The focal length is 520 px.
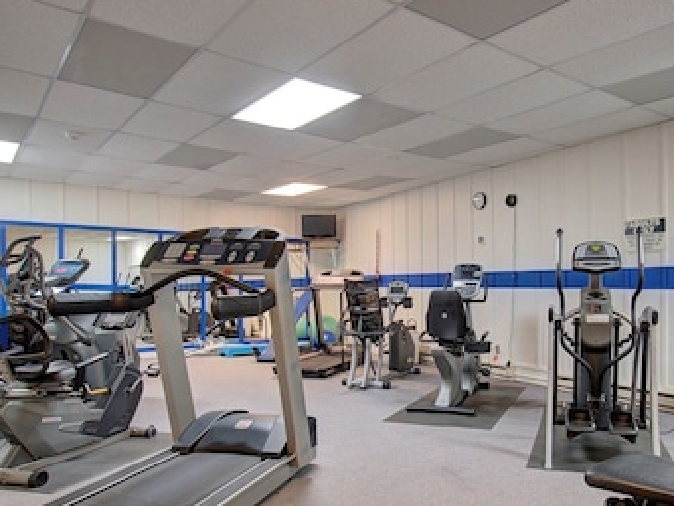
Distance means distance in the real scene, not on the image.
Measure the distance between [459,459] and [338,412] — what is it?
1694mm

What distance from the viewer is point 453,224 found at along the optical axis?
7.18m

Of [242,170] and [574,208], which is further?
[242,170]

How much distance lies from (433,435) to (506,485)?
3.62 feet

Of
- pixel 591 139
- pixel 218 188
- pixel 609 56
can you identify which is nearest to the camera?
pixel 609 56

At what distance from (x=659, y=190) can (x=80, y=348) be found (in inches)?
199

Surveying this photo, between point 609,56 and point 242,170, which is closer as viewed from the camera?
point 609,56

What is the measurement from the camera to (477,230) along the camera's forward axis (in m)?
6.71

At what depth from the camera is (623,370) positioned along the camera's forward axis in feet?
15.6

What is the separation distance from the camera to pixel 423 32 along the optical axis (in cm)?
320

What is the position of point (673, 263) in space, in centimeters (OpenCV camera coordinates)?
(307, 9, 427)

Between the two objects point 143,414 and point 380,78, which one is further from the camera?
point 143,414

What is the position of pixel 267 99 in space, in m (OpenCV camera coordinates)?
(-0.50, -1.23, 4.54)

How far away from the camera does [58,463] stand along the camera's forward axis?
12.2 feet

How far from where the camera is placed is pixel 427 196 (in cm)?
771

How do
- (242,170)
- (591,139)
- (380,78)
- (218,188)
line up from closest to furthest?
(380,78) < (591,139) < (242,170) < (218,188)

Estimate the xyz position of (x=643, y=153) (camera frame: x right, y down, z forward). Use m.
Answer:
(2.92, -0.96, 4.57)

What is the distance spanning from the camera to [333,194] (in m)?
8.81

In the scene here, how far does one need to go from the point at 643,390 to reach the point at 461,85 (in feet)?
8.61

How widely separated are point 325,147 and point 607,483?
15.5ft

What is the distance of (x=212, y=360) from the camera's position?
8439 millimetres

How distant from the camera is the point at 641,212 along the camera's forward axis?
180 inches

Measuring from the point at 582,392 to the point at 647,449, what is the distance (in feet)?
2.22
